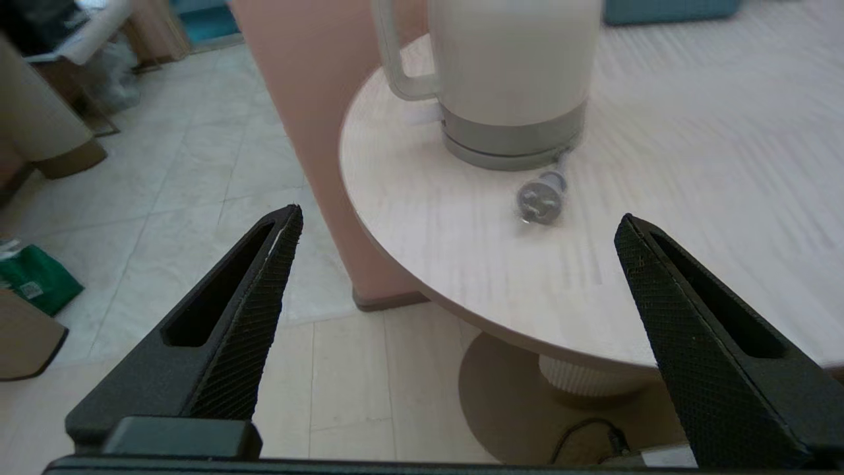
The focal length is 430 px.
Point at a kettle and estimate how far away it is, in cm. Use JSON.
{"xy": [511, 72], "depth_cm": 32.5}
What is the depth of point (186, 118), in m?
2.135
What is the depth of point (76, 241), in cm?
162.5
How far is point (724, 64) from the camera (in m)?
0.478
